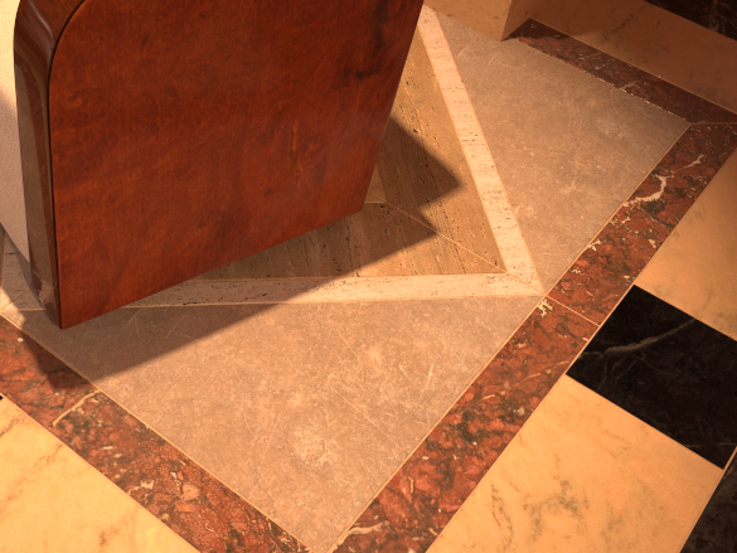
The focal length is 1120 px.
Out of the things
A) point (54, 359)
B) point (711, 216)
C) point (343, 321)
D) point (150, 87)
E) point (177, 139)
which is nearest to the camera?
point (150, 87)

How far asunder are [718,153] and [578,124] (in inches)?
10.0

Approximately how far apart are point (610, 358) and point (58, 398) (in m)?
0.79

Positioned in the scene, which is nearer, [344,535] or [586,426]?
[344,535]

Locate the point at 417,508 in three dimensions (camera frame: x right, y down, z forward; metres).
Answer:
(0.06, 0.29, 1.46)

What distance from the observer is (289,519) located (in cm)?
142

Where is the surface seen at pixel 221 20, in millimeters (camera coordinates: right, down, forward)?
(-175, -303, 1299)

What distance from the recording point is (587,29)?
2.29 meters

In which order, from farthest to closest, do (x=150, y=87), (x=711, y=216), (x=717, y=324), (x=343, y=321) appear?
1. (x=711, y=216)
2. (x=717, y=324)
3. (x=343, y=321)
4. (x=150, y=87)

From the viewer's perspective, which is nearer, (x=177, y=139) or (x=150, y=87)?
(x=150, y=87)

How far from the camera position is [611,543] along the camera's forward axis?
1.47 m

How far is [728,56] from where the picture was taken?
2296 mm

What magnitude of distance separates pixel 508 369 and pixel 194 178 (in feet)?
1.75

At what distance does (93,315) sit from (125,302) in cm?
5

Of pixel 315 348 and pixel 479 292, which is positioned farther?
pixel 479 292

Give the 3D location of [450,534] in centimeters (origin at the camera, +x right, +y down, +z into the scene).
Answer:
(10, 32, 144)

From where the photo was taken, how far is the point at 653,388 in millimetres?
1659

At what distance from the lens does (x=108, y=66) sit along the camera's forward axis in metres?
1.24

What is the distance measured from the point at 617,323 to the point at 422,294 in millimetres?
298

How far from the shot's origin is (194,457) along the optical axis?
1.46 m

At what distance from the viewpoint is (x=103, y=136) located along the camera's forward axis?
4.29 feet

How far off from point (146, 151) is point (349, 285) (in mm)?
450

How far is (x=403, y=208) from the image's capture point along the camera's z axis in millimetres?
1844
